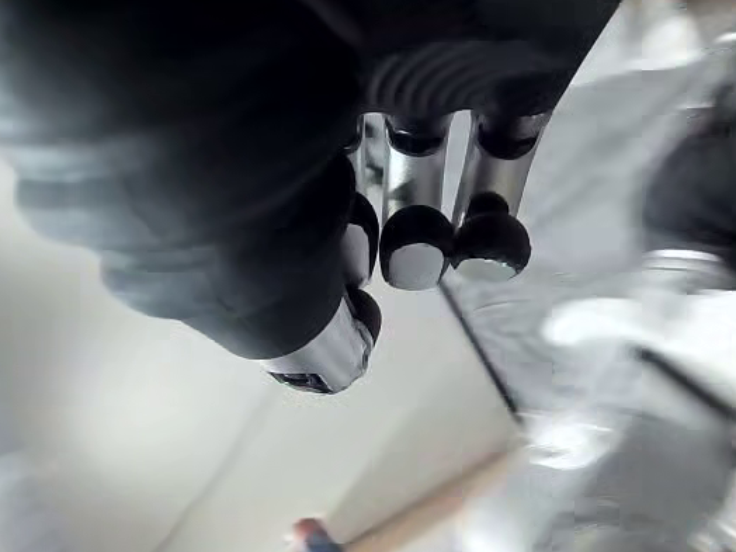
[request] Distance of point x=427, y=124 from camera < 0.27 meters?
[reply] Yes.
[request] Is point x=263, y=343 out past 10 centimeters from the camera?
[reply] No.
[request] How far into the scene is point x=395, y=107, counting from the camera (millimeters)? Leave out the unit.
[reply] 91
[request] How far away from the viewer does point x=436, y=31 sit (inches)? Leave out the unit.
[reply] 2.8
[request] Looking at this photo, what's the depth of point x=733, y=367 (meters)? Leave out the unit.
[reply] 0.248
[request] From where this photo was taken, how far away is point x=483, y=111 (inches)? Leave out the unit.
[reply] 4.1
